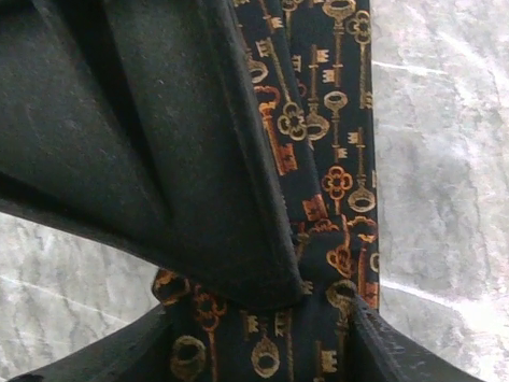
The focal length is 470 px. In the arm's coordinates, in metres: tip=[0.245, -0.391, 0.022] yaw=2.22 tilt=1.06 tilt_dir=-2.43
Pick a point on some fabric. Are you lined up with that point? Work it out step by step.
Fabric: pixel (262, 378)
Spot straight below the gripper: (276, 302)
Error right in the image ≈ 0.004 m
Error up in the image ≈ -0.021 m
Image right, in the arm's axes = (cos(yaw), sin(yaw)) = (cos(2.22), sin(2.22)) = (-0.605, 0.797)
Image up, in the arm's axes = (-sin(yaw), cos(yaw)) = (-0.797, -0.605)
Move = error right * image right + error up * image up = 0.004 * (-0.605, 0.797) + (-0.021) * (-0.797, -0.605) = (0.014, 0.016) m
New position = tip + move = (0.245, -0.391) + (0.014, 0.016) = (0.259, -0.375) m
Length of the move = sqrt(0.014^2 + 0.016^2) = 0.021 m
Lined up (within 0.02 m)? 0.021 >= 0.02, so no
